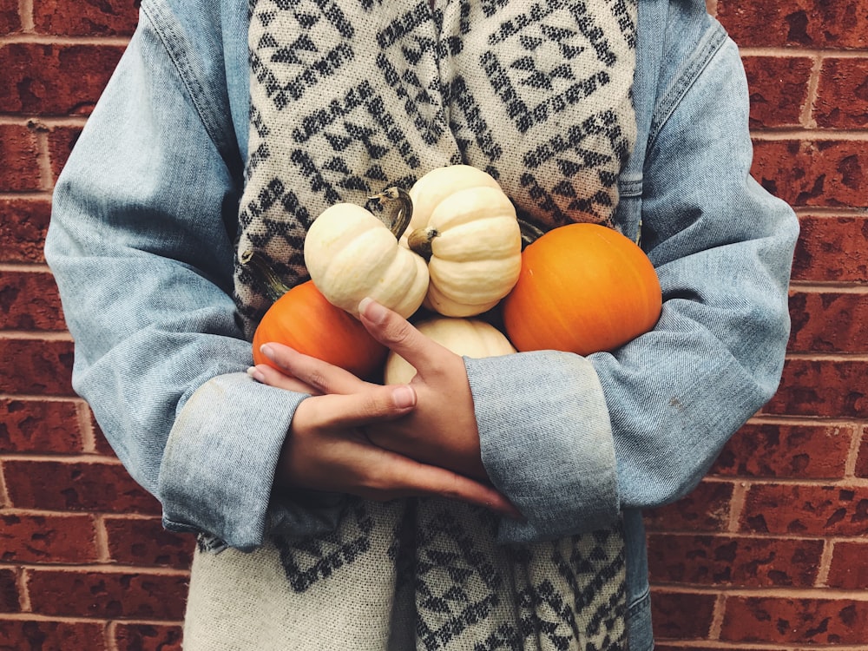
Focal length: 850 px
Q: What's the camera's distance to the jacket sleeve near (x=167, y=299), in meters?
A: Depth: 0.631 m.
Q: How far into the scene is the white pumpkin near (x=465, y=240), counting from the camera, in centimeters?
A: The white pumpkin near (x=465, y=240) sits about 57.7 cm away.
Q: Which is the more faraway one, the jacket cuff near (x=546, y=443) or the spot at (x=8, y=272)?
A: The spot at (x=8, y=272), by depth.
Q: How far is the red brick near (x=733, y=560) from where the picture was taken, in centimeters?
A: Close to 103.8 cm.
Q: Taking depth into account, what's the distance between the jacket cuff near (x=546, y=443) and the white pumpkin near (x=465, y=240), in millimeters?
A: roughly 147 mm
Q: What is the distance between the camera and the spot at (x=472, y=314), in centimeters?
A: About 61.4 cm from the camera.
